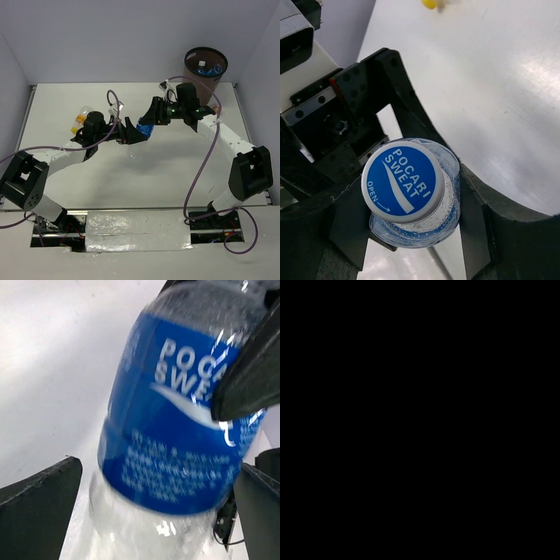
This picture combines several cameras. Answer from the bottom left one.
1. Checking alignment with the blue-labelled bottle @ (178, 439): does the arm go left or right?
Right.
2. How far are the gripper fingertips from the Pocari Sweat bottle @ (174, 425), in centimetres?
6 cm.
